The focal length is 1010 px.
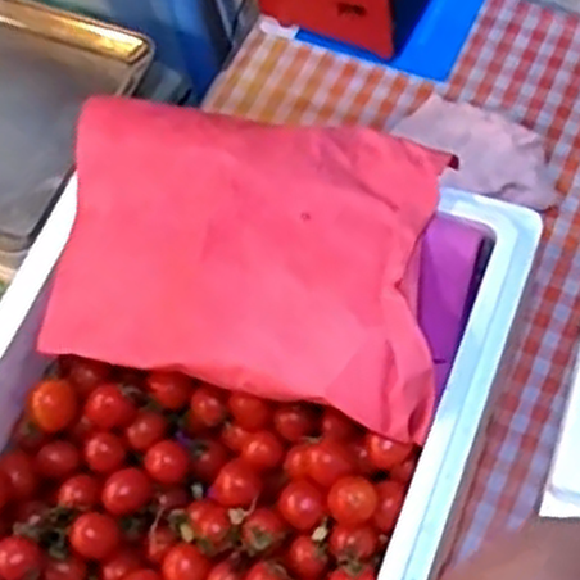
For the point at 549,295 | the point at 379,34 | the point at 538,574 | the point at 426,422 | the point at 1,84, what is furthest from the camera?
the point at 1,84

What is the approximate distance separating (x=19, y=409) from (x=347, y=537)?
215 mm

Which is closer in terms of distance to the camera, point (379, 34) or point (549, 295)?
point (549, 295)

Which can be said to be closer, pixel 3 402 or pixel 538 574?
pixel 538 574

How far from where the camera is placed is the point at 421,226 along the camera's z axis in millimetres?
595

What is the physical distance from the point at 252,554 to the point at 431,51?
45.0 centimetres

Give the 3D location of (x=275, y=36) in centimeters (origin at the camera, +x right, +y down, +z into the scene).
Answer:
(-1.2, -21.7, 86.1)

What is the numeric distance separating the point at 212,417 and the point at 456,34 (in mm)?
404

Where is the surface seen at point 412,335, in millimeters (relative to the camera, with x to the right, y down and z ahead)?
(68, 25, 553)

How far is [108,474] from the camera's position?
0.64 meters

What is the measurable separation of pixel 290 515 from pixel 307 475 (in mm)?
25

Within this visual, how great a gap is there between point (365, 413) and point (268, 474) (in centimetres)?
9.0

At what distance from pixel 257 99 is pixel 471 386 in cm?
36.1

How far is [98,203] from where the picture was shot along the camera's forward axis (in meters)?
0.63

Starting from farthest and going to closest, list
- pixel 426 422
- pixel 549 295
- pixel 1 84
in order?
pixel 1 84 > pixel 549 295 > pixel 426 422

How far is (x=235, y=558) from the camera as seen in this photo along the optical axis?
0.60 meters

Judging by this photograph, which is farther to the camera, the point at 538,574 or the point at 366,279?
the point at 366,279

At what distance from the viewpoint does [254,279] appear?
57.5 centimetres

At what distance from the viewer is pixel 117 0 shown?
1.04 meters

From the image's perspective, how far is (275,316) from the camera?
56.9cm

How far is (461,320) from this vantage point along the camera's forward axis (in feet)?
1.92

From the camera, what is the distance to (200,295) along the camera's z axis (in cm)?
57.7

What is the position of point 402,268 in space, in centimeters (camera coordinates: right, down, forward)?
(6.5, -1.2, 57.6)
